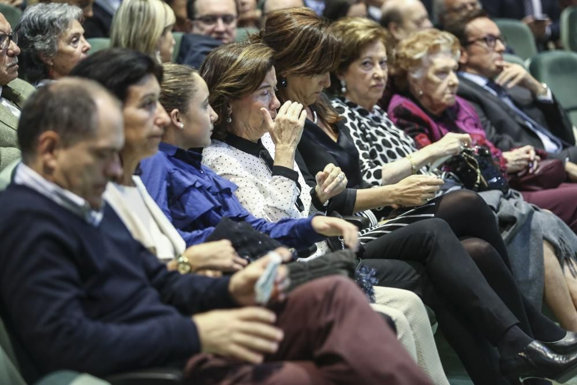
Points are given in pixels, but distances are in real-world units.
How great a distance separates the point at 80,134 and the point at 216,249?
89 centimetres

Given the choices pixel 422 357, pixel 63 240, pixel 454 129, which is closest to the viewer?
pixel 63 240

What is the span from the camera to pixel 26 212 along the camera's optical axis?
3387mm

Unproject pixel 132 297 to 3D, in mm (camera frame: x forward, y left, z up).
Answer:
(3656, 325, -219)

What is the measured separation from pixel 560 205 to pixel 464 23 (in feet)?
6.67

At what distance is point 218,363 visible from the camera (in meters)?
3.60

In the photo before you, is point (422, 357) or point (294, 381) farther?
point (422, 357)

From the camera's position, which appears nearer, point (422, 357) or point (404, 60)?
point (422, 357)

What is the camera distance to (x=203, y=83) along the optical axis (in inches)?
205

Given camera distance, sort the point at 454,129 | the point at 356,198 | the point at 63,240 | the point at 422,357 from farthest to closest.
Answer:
the point at 454,129 > the point at 356,198 > the point at 422,357 > the point at 63,240

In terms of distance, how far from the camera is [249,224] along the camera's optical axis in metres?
4.79

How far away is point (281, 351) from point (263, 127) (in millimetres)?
2104

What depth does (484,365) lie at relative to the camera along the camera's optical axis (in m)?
5.80

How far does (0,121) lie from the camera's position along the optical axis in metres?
5.80

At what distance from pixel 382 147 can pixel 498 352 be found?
158cm

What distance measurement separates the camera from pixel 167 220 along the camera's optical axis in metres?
4.48

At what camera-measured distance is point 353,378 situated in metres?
3.59

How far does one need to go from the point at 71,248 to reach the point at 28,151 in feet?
0.86

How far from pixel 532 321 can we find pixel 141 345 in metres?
3.13

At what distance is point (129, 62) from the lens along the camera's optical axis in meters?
4.00

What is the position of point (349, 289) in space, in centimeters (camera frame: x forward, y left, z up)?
(373, -13, -21)

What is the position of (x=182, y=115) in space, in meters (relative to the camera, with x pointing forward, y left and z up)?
(5.12, 0.31, 0.23)

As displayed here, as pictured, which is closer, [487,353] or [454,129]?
[487,353]
